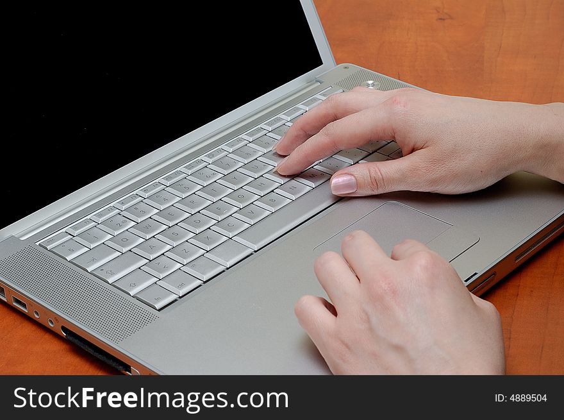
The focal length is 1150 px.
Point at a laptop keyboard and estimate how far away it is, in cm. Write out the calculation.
Location: (205, 213)
Endpoints: (79, 267), (395, 143)
Size in the image = √((395 - 79)² + (267 - 143)²) = 339 px
Physical size ≈ 22.9 cm
Depth = focal length · physical size / size in the image = 1150 · 22.9 / 339 = 77.7 cm
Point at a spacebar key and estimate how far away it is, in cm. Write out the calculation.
Location: (287, 218)
Endpoints: (242, 243), (331, 192)
Size in the image = √((331 - 242)² + (243 - 192)²) = 103 px
Physical size ≈ 7.0 cm
Depth = focal length · physical size / size in the image = 1150 · 7.0 / 103 = 78.2 cm
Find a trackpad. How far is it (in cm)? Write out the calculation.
Location: (404, 228)
Endpoints: (316, 246), (479, 237)
Size in the image = √((479 - 316)² + (246 - 237)²) = 163 px
Physical size ≈ 10.9 cm
Depth = focal length · physical size / size in the image = 1150 · 10.9 / 163 = 76.9 cm
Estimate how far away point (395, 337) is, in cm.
64.2
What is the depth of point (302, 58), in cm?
94.9
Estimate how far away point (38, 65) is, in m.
0.765
